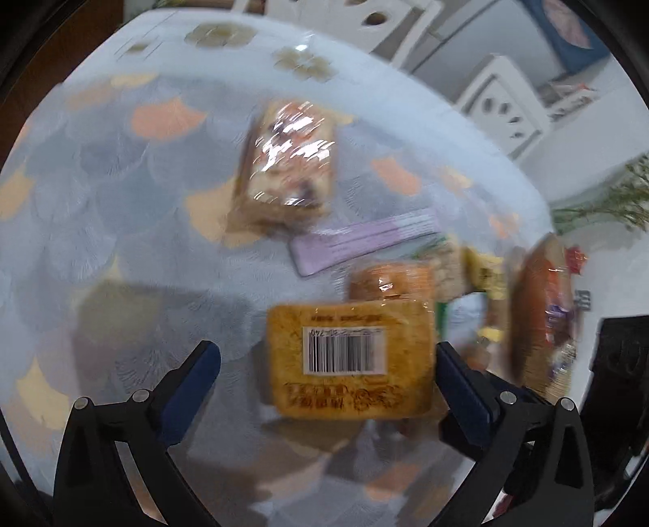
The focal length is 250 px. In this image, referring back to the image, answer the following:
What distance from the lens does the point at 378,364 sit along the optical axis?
8.7cm

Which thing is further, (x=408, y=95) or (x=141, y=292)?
(x=408, y=95)

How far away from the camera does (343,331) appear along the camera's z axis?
0.296 ft

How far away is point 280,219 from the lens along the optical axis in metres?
0.13

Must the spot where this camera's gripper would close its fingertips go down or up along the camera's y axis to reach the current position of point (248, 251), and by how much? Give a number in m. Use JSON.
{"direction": "up", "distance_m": 0.046}

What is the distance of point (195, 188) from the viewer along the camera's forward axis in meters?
0.13

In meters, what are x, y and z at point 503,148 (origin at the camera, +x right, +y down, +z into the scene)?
(0.538, -0.360, 0.526)

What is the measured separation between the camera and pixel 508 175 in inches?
15.19

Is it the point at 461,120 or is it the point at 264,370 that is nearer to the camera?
the point at 264,370

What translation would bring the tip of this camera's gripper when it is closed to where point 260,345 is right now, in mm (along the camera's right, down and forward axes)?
(-34, 7, 1)

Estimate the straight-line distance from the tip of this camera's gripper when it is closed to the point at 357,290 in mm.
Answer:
33

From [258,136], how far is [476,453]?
18.3 cm

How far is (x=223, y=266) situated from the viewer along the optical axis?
0.13 meters

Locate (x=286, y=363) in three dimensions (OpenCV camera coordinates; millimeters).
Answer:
(-14, 36, 90)

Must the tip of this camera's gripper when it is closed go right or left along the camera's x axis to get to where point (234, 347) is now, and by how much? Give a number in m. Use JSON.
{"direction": "left", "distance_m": 0.047}

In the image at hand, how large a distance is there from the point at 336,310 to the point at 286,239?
0.238ft

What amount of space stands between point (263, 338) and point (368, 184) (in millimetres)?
138

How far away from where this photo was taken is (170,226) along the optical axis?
0.398 feet

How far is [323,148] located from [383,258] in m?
0.09

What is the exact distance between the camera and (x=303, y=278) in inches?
5.92

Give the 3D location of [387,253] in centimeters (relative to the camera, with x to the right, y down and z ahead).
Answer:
(4.9, -1.2, 18.1)

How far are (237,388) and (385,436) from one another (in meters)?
0.12

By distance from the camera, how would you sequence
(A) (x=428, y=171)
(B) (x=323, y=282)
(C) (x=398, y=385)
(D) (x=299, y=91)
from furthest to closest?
(A) (x=428, y=171)
(D) (x=299, y=91)
(B) (x=323, y=282)
(C) (x=398, y=385)

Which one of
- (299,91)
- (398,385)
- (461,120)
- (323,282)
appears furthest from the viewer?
(461,120)

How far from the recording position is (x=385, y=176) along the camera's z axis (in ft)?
0.65

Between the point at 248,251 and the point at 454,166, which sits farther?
the point at 454,166
